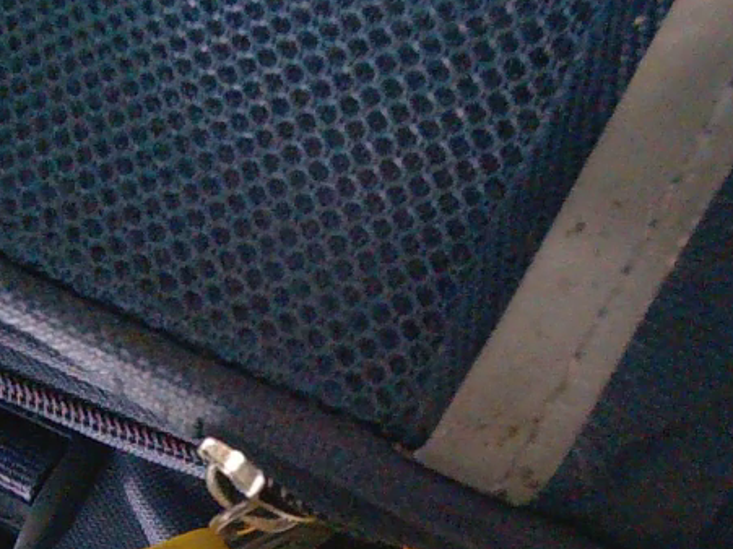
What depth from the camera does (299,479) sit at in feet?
0.23

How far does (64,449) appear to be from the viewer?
0.11m

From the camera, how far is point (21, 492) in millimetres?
104

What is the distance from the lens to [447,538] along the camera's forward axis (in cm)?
6.9

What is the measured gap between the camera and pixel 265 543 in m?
0.08

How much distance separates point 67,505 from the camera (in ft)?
0.36
